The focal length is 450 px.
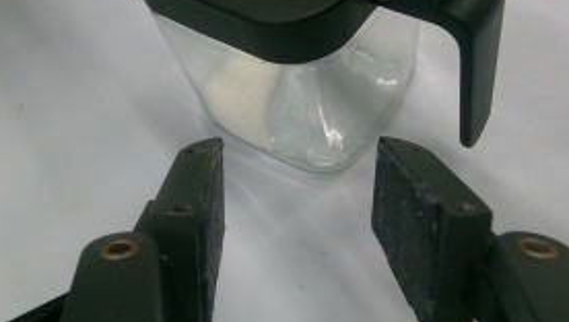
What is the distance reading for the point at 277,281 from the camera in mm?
155

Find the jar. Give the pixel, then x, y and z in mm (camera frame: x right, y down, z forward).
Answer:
(293, 29), at (2, -30, 102)

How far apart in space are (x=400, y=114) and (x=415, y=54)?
2.5cm

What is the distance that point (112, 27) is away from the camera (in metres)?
0.246

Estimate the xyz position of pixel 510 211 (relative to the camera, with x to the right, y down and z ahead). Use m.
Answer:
(0.075, 0.017, 0.152)

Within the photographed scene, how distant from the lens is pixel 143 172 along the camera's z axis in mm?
191

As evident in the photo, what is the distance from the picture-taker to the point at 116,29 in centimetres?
24.4

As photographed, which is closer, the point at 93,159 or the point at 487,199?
the point at 487,199

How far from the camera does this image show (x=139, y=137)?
0.662ft

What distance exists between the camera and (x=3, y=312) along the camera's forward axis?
6.75 inches

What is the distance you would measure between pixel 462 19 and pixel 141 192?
138 millimetres

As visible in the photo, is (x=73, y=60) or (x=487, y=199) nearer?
(x=487, y=199)

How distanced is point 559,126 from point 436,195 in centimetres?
11.1

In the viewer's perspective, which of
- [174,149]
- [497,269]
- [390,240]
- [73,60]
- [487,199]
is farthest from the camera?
[73,60]

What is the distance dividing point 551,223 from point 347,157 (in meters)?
0.070

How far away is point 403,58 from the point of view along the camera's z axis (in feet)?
0.589

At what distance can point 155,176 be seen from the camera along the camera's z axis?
18.9 centimetres

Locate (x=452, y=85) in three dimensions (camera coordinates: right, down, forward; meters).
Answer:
(0.067, -0.030, 0.181)
